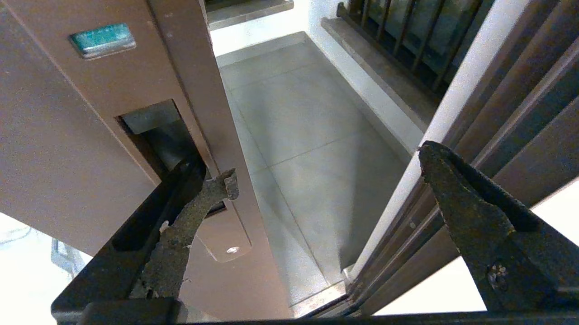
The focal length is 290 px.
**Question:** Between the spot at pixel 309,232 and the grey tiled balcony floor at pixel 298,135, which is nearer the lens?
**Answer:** The spot at pixel 309,232

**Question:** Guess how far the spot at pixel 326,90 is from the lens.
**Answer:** 164.2 centimetres

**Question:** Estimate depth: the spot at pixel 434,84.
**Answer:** 114.9 centimetres

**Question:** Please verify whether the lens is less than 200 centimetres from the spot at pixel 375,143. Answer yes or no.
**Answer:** Yes

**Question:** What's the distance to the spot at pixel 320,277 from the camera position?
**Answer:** 114.8 centimetres

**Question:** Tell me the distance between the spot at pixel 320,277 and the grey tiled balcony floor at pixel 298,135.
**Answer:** 69.2 centimetres

